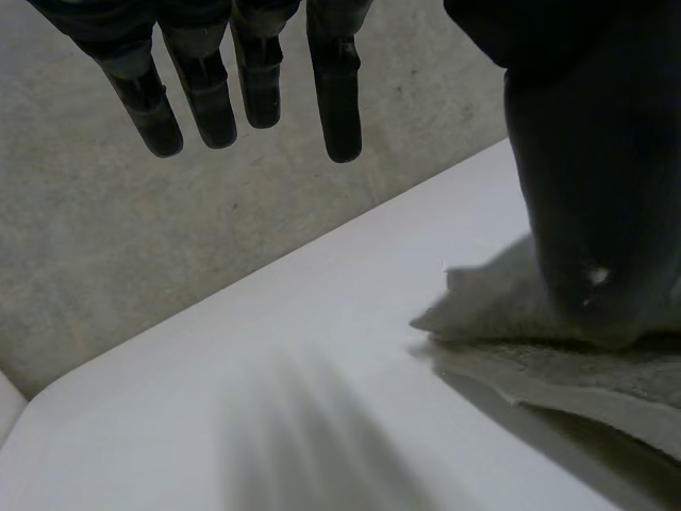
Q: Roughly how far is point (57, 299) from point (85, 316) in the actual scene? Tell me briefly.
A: Close to 1.6 in.
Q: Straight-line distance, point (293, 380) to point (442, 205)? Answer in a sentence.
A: It's about 12.9 in.
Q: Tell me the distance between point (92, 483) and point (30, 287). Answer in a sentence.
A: It comes to 12.3 in.
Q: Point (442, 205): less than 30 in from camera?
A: yes
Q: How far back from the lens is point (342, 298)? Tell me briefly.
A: Maybe 17.3 in.
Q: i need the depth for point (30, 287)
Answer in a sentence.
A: I'd estimate 20.7 in.
